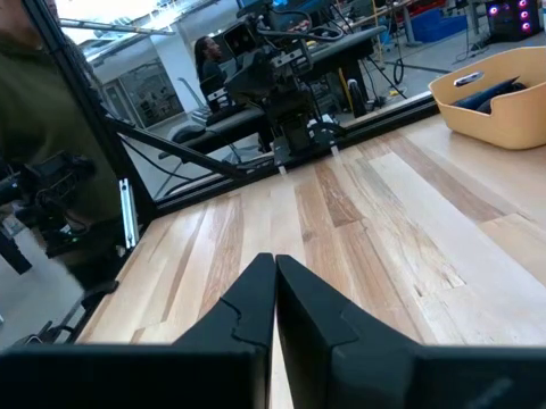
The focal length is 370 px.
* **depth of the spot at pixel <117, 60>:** 482.4 cm
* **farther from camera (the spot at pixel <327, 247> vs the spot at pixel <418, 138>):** The spot at pixel <418, 138>
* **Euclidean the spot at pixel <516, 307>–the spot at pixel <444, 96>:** 43.3 cm
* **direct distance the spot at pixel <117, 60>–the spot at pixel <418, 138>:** 512.4 cm
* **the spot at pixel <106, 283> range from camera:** 57.1 cm
